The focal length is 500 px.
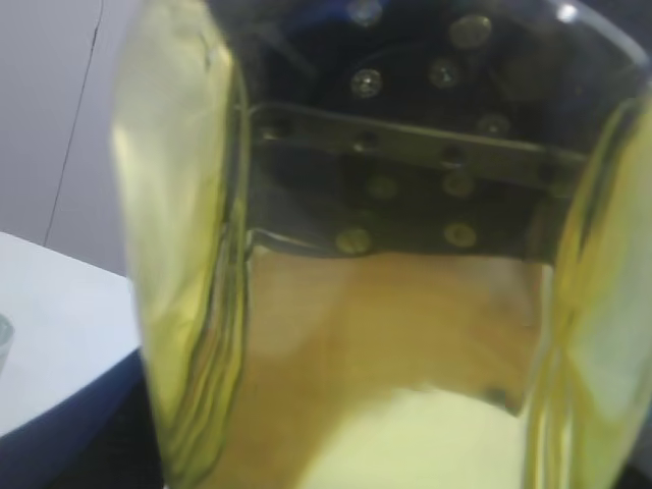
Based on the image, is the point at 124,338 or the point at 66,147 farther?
the point at 66,147

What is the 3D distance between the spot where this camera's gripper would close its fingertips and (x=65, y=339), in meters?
0.535

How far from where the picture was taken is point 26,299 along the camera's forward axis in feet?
1.965

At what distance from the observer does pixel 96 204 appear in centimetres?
72.7

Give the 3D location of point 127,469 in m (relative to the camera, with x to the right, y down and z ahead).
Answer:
(-0.035, 0.042, 0.089)

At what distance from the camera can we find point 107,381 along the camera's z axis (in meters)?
0.092

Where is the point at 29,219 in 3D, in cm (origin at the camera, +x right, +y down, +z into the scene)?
(-43.9, -1.2, 74.7)

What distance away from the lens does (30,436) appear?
0.075 metres

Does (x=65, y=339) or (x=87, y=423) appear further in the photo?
(x=65, y=339)

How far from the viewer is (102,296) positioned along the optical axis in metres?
0.660

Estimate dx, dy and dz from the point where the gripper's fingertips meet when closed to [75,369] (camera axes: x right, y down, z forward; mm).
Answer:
(-263, 115, 405)

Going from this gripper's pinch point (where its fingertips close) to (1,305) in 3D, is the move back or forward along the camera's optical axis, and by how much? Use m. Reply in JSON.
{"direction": "forward", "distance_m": 0.450}

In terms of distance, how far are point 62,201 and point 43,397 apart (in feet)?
1.127

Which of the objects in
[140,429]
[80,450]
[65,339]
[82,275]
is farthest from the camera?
[82,275]

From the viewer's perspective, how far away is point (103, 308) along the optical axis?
638 millimetres

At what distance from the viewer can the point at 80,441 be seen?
0.241 feet

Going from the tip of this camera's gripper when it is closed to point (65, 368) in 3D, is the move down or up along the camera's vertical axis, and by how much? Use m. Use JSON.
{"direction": "down", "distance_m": 0.113}

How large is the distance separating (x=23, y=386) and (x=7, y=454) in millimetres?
492

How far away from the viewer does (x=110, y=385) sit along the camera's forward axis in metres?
0.091

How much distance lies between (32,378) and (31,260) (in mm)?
237

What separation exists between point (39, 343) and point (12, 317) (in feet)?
0.177

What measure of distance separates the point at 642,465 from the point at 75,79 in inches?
30.03

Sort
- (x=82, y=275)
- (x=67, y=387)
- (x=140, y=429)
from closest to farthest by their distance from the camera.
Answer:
(x=140, y=429) < (x=67, y=387) < (x=82, y=275)

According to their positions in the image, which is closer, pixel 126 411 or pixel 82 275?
pixel 126 411

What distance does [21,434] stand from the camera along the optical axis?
7.6 cm

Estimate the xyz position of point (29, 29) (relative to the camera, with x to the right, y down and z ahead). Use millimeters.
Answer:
(-397, -265, 673)

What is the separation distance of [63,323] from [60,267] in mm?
133
